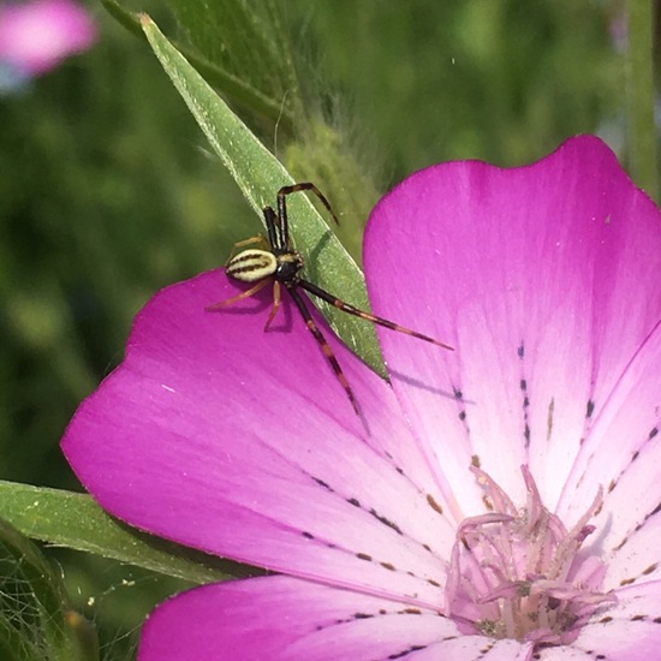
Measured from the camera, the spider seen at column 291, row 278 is 10 centimeters away.
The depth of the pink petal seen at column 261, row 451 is 10 centimeters.
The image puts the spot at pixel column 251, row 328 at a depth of 10 centimeters.
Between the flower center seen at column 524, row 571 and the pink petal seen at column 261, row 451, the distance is 2 centimeters.
